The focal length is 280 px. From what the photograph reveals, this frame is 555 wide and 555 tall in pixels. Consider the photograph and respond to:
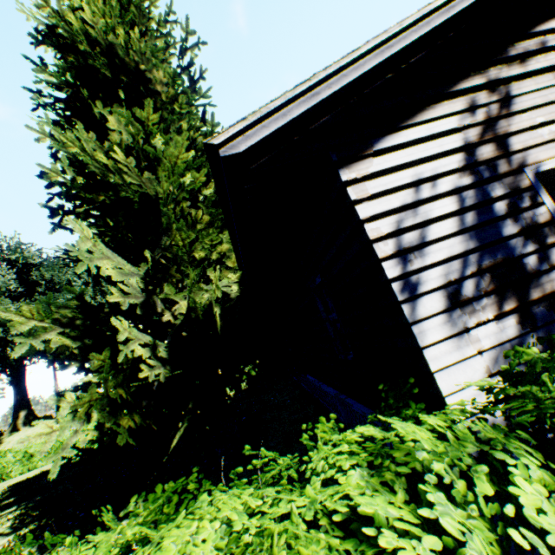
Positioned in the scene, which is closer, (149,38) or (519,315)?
(519,315)

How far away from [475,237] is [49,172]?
10211 mm

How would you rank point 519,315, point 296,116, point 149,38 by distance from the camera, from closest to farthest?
1. point 296,116
2. point 519,315
3. point 149,38

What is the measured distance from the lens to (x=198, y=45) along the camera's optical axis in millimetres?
11359

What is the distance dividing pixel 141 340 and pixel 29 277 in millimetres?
56327

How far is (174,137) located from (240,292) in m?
5.56

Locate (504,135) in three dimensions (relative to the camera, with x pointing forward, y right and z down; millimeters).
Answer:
(3348, 2736, -1710)

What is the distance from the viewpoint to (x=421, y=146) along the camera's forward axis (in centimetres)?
324

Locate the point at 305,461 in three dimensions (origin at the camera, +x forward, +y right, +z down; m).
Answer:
(6.35, 0.64, 4.22)

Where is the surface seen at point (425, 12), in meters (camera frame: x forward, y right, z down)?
(2.93, 1.56, -2.79)

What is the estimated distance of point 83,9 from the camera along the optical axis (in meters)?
10.2

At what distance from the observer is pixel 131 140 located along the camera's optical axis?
9.42 meters

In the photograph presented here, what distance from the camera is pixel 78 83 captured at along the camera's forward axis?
10.2 meters

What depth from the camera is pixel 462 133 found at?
10.9ft

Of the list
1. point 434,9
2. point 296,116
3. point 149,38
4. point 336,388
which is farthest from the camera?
point 149,38

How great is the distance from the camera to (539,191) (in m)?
3.16

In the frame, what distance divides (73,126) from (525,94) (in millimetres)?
12097

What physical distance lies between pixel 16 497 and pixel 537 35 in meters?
25.1

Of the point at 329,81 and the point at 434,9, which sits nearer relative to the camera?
the point at 329,81

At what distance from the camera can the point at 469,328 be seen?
8.96 ft

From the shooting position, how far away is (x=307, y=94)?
2.68 metres

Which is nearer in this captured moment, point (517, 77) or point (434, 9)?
point (434, 9)

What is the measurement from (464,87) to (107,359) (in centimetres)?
735
